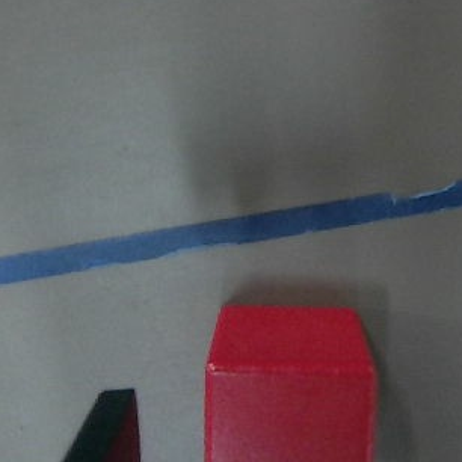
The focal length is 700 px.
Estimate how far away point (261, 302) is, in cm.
24.6
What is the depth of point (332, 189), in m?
0.240
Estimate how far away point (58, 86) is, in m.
0.235
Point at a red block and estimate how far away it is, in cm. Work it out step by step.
Position in the image: (290, 378)
Endpoints: (206, 408), (375, 408)
Size in the image = 375 - 206 = 169 px
True size ≈ 4.8 cm
Distance = focal length · true size / size in the image = 700 · 4.8 / 169 = 19.9 cm
